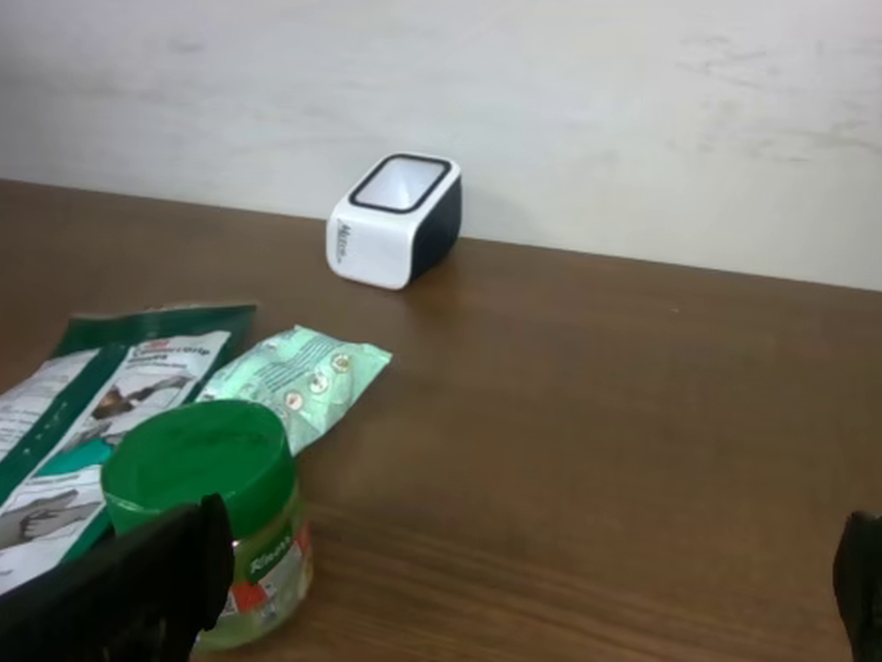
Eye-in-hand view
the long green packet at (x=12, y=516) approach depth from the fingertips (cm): 15.0
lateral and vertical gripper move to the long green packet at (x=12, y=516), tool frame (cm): left by 24.1 and down by 13.5
